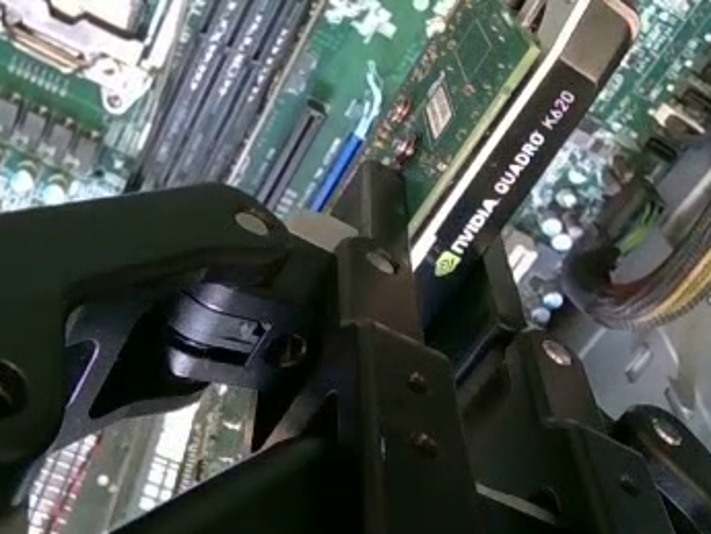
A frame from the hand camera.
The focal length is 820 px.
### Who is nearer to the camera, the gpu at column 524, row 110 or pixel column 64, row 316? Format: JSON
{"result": "pixel column 64, row 316"}

